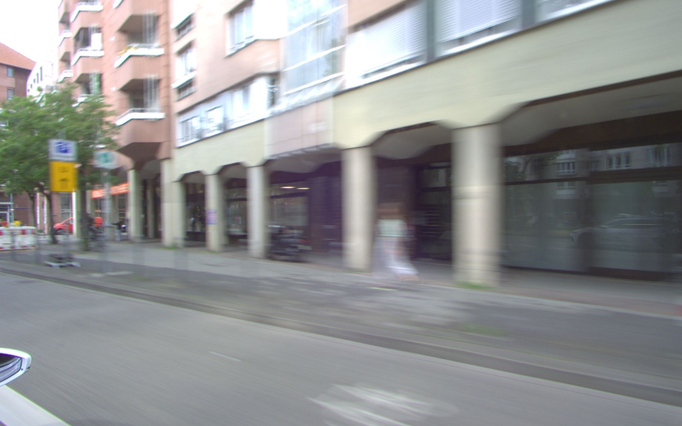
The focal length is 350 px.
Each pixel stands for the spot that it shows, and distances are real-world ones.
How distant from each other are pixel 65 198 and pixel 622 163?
54.6 metres

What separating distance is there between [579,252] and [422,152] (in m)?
4.74

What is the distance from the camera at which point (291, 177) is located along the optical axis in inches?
584

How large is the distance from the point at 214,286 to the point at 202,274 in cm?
180

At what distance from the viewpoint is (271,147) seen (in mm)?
11474

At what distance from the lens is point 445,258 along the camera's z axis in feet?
35.8

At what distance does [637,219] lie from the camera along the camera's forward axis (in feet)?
24.7

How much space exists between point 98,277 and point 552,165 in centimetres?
1320

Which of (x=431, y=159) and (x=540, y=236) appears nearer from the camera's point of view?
(x=540, y=236)

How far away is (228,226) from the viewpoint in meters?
18.3

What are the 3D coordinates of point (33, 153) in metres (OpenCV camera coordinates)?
(-12.91, -2.41, 14.73)

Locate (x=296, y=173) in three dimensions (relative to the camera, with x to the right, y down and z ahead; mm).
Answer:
(-1865, -1573, 14630)

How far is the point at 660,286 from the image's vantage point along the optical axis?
690 centimetres

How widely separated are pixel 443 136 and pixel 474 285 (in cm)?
392

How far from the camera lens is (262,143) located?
11999 mm

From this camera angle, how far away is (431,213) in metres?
11.3

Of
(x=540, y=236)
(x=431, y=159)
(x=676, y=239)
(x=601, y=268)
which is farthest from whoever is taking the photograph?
(x=431, y=159)

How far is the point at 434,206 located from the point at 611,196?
4.62 meters

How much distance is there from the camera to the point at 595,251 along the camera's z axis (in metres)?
7.94

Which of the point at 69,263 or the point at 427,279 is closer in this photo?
the point at 427,279

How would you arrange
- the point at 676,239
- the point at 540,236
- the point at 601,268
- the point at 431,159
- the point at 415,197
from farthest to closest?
the point at 415,197 → the point at 431,159 → the point at 540,236 → the point at 601,268 → the point at 676,239

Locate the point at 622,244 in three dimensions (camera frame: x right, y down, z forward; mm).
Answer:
(6170, 659, 7657)

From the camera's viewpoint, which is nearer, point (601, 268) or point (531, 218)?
point (601, 268)
